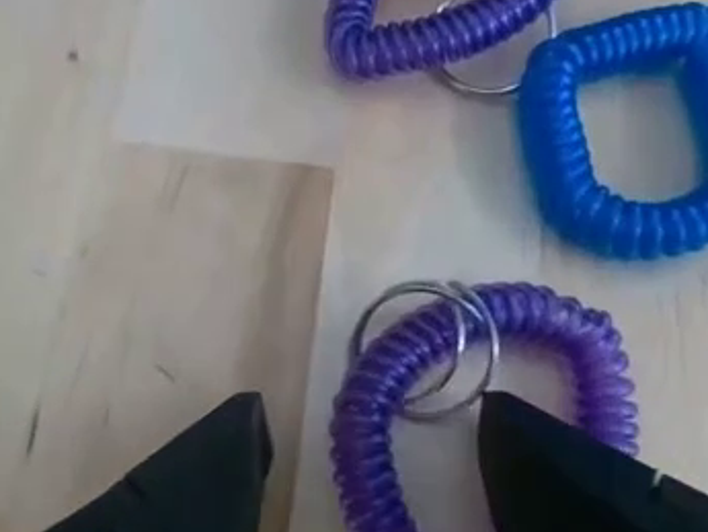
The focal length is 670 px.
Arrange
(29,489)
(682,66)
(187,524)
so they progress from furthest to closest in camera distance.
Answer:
(682,66)
(29,489)
(187,524)

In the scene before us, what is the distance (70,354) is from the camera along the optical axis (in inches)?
3.80

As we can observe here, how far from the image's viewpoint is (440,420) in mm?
95

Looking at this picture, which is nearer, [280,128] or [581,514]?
[581,514]

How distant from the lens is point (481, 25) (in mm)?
108

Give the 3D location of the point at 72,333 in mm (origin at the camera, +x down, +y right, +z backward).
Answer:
(10, -42, -97)

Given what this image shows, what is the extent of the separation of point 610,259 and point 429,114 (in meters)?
0.036

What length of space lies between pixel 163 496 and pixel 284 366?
32 millimetres

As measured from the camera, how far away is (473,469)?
9.3 cm

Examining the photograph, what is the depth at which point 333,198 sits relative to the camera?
10.4 centimetres

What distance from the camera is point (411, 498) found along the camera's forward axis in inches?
3.60

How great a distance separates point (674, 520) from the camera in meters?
0.065

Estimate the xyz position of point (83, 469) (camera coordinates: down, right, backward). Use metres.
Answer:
(0.029, -0.039, -0.092)

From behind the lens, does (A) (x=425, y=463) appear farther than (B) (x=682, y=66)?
No

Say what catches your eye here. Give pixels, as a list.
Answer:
- blue band (546, 138)
- key ring (419, 344)

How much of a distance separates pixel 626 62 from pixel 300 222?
60 millimetres

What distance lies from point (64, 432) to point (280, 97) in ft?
0.201

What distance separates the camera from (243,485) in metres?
0.080
